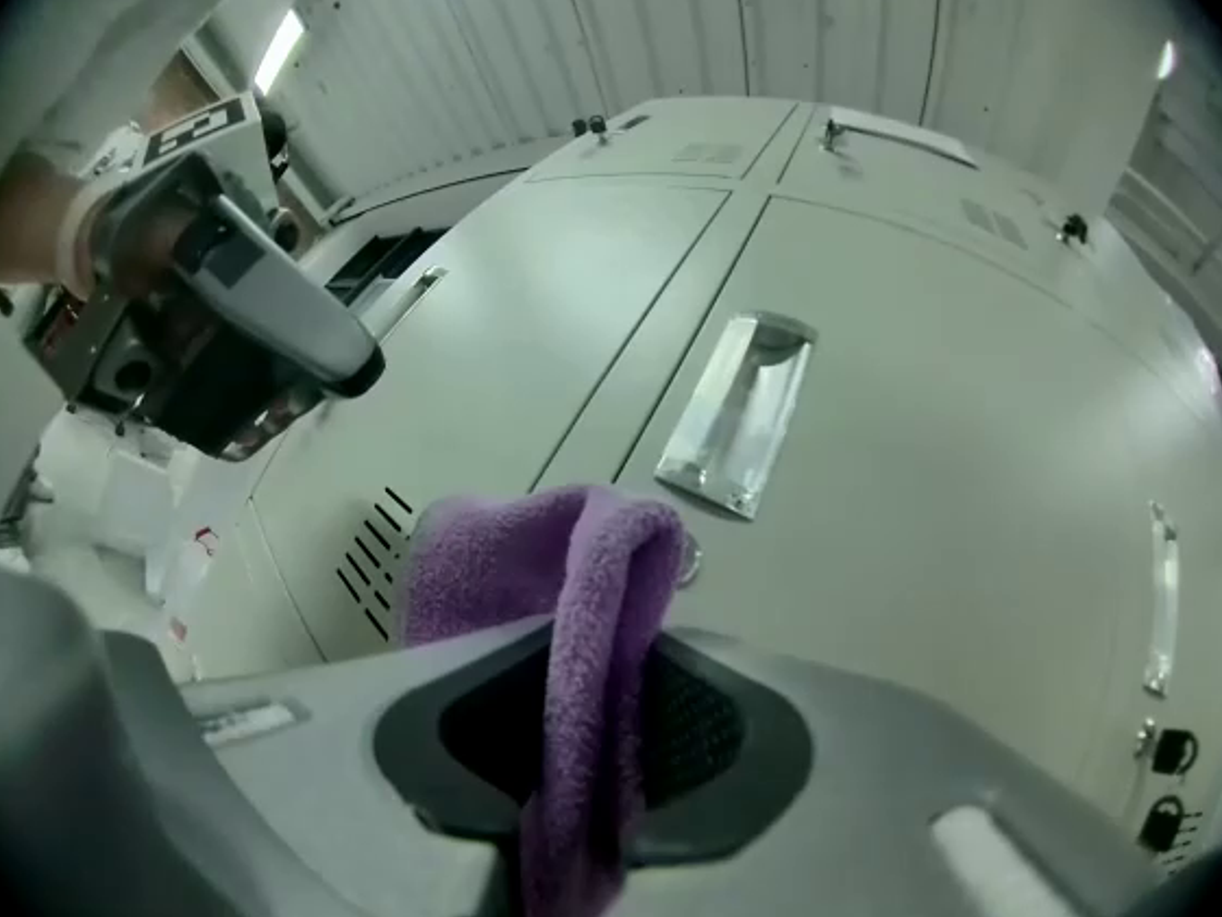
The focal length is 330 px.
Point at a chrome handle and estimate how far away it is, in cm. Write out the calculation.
Location: (728, 434)
Edges: (695, 389), (786, 425)
Size in the image = sqrt((786 - 695)**2 + (425 - 389)**2) = 98 px
Real size ~ 4.4 cm
Distance = focal length * real size / size in the image = 330 * 4.4 / 98 = 14.8 cm
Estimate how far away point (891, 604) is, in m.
0.089
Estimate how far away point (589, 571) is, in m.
0.078
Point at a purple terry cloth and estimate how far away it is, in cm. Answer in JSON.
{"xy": [593, 556], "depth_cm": 7.9}
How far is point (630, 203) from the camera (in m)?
0.245
